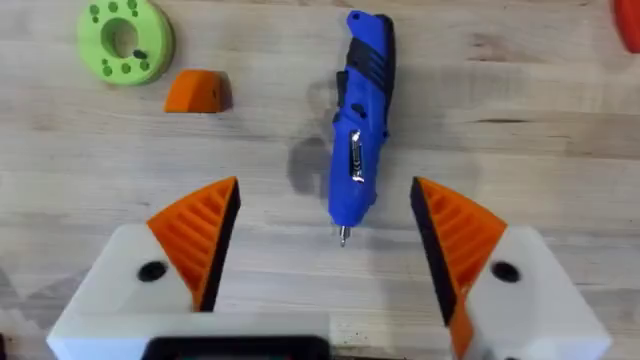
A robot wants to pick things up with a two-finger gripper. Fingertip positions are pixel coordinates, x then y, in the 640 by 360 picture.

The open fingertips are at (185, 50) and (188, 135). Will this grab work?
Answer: Yes

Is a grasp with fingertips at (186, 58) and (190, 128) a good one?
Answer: Yes

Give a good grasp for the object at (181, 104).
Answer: [[186, 56], [195, 129]]

